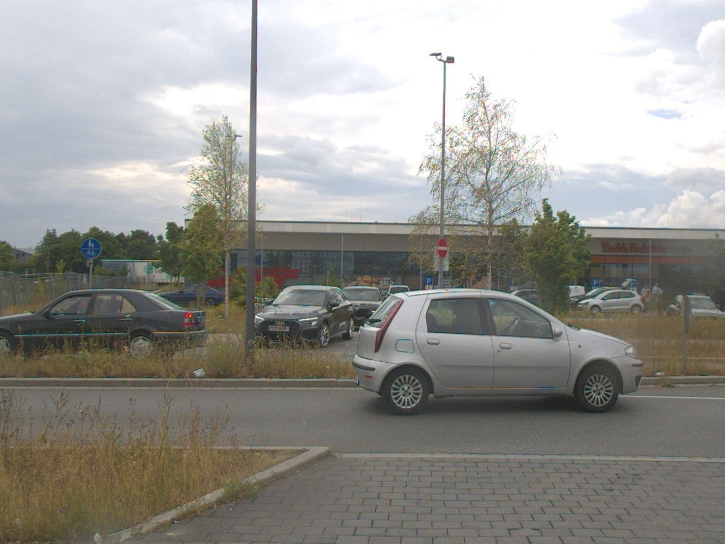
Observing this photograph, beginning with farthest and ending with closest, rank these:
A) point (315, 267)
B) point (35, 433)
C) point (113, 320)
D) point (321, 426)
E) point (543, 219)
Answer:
point (315, 267) → point (543, 219) → point (113, 320) → point (321, 426) → point (35, 433)

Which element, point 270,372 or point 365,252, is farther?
point 365,252

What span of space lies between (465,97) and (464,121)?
4.52 feet

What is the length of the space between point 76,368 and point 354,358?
532 centimetres

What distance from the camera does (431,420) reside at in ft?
32.3

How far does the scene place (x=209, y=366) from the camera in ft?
43.3

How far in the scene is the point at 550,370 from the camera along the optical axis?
10.4 metres

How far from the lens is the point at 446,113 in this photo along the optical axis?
33847 millimetres

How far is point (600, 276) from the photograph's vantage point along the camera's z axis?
6694 cm

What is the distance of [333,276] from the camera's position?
239ft

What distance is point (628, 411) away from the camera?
34.5ft

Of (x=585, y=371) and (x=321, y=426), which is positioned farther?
(x=585, y=371)

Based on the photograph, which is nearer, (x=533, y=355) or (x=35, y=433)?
(x=35, y=433)

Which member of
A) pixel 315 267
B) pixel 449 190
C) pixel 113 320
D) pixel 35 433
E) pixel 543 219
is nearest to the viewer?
pixel 35 433

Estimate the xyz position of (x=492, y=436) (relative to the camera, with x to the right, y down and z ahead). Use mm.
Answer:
(1384, 1680, 9004)

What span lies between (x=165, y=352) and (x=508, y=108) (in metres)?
16.9

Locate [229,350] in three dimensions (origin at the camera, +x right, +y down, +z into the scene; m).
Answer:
(-2.02, 1.14, 13.08)

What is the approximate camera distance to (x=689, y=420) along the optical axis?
990 centimetres

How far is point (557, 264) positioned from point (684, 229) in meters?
41.9

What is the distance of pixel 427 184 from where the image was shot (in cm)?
2779

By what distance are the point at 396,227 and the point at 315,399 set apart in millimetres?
57223

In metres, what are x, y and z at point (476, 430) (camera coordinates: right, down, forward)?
(1.26, 1.67, 9.34)

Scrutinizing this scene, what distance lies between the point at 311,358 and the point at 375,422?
360 cm
